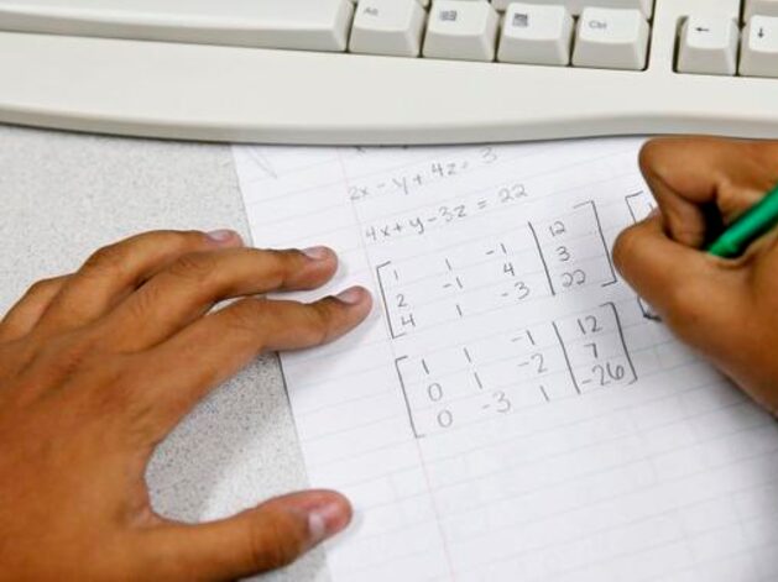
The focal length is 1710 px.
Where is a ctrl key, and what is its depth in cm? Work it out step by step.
Pixel: (611, 38)
Edges: (575, 41), (648, 37)
Size in pixels = sqrt((648 - 575)**2 + (41 - 37)**2) = 73 px
Physical size ~ 2.3 cm
Distance = focal length * physical size / size in pixels = 1710 * 2.3 / 73 = 53.9 cm
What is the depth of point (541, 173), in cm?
54.8
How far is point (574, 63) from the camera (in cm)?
54.3
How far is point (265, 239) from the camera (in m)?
0.545
